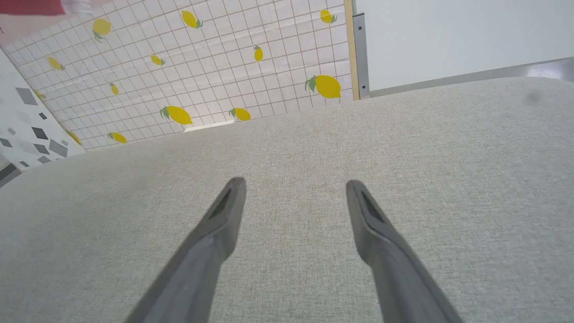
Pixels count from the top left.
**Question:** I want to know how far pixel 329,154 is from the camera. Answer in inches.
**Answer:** 11.1 inches.

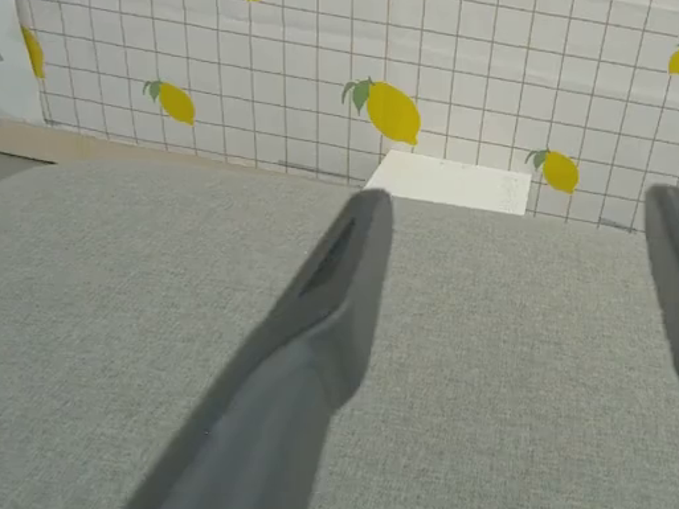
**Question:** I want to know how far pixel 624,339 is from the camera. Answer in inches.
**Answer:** 12.6 inches.

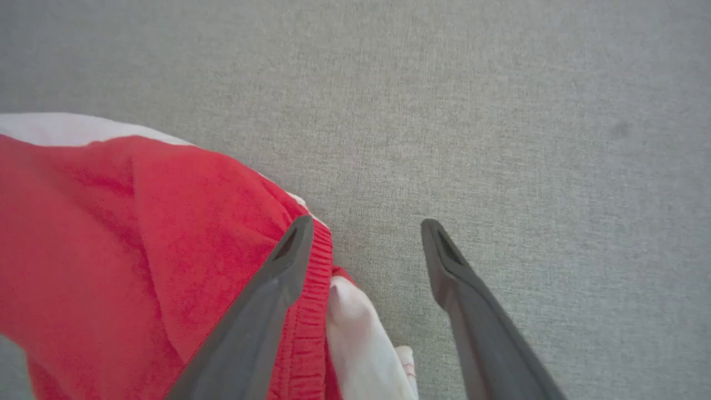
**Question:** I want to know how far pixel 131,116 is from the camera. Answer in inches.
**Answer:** 6.8 inches.

